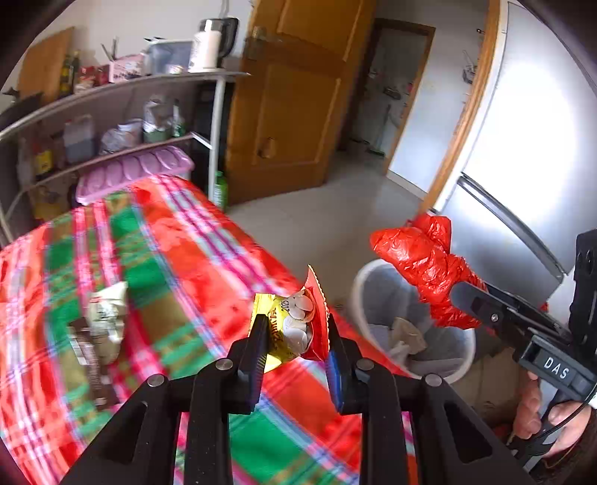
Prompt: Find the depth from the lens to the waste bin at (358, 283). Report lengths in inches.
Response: Somewhere near 13.1 inches.

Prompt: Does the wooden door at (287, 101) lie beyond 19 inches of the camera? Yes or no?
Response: Yes

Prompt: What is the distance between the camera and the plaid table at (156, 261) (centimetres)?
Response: Close to 22.0 centimetres.

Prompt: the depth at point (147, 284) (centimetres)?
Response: That's 19.8 centimetres.

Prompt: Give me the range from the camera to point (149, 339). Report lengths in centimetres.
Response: Depth: 15.9 centimetres.

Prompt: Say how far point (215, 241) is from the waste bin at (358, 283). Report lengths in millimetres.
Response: Around 209 millimetres.

